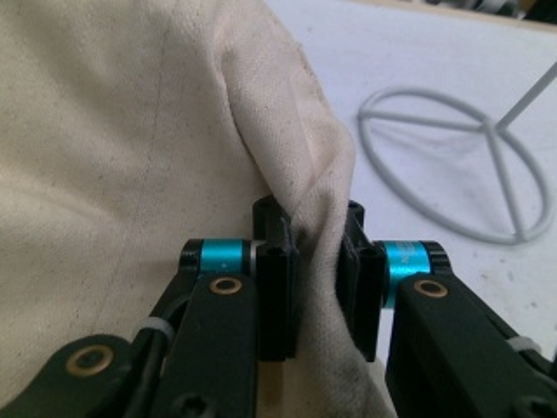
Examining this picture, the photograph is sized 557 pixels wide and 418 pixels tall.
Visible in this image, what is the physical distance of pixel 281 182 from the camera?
0.373 ft

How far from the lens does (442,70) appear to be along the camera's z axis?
0.335m

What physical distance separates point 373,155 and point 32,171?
0.179m

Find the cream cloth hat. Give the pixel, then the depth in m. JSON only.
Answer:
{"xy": [73, 157], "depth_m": 0.148}

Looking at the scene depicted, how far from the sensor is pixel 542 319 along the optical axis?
193 mm

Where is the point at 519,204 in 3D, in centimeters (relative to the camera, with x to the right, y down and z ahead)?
(15.6, -0.3, 24.7)

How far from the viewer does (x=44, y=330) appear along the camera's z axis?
119 millimetres

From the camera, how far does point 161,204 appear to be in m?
0.156

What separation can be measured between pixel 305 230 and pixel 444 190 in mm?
165

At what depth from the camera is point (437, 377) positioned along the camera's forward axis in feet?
0.191

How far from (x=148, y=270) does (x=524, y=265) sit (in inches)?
7.86

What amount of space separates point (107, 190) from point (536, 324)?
213mm

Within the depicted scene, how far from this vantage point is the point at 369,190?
0.216 meters

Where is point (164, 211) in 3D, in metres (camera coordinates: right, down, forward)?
(-0.047, 0.001, 0.156)

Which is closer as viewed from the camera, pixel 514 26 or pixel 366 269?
pixel 366 269

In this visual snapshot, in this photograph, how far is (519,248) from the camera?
221 mm

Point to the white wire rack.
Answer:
(456, 164)

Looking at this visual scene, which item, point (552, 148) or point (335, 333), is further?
point (552, 148)
